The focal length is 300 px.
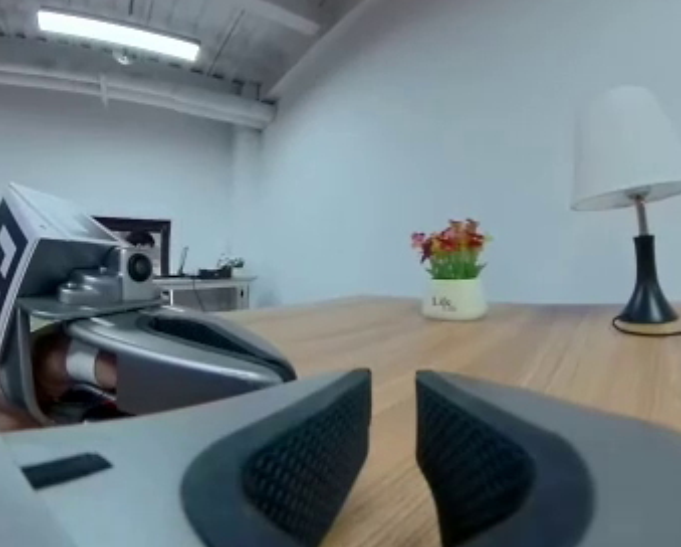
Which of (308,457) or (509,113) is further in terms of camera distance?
(509,113)

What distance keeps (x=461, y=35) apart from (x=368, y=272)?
1.315 m

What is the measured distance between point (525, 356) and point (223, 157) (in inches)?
129.46

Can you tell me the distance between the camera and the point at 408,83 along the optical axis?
53.18 inches

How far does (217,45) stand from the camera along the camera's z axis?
2.268 meters

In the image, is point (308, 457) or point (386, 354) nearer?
point (308, 457)

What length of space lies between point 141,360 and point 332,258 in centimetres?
181.1

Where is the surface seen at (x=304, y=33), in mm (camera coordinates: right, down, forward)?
(-333, -1786, 1869)

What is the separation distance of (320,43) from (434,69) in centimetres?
117.8

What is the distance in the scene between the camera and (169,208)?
2.762 meters

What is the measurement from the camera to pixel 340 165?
1.827 metres

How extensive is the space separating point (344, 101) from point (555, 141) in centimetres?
136.8

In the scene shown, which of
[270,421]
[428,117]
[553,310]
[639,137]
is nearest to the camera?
[270,421]

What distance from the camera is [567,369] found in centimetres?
24.5

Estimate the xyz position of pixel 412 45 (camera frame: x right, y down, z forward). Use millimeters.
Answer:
(359, -1216, 1306)

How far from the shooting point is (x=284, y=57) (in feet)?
7.920

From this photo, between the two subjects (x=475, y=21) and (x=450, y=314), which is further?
(x=475, y=21)

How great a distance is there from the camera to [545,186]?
2.964 feet

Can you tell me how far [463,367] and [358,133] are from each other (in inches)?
65.58

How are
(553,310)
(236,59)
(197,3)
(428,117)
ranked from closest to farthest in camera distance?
(553,310) < (428,117) < (197,3) < (236,59)

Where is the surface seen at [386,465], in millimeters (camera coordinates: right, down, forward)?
(24, 112, 165)

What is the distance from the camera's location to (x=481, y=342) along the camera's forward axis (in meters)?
0.383

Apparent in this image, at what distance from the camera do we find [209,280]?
2241 millimetres
